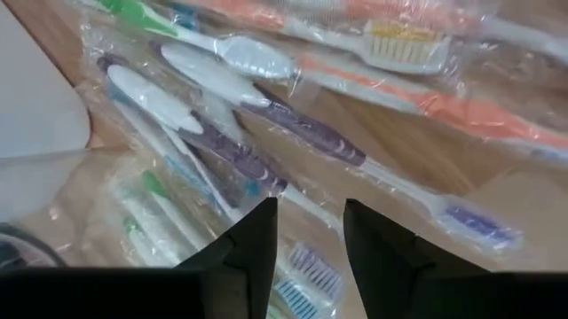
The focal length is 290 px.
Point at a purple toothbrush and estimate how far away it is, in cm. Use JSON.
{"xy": [293, 128], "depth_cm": 14.0}
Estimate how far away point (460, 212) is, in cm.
12.4
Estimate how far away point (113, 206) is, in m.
0.207
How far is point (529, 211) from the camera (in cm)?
11.5
